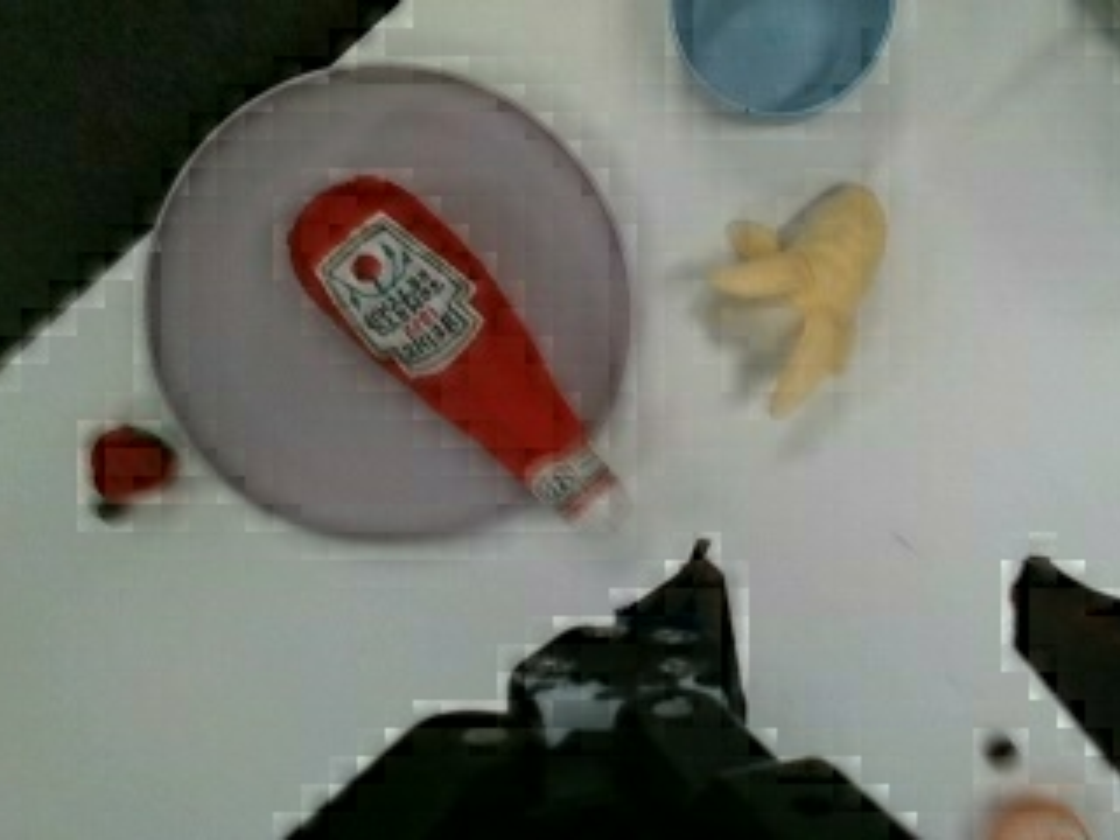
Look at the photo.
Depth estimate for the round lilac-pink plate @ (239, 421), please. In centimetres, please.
about 54.8 centimetres
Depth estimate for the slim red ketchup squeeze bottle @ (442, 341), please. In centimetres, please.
about 51.4 centimetres
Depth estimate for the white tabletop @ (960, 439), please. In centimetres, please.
about 55.8 centimetres
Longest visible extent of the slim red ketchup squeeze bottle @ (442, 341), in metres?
about 0.206 metres
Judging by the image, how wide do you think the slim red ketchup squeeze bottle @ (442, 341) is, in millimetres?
about 61 millimetres
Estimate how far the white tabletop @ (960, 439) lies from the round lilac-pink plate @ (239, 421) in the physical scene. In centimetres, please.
about 36.8 centimetres
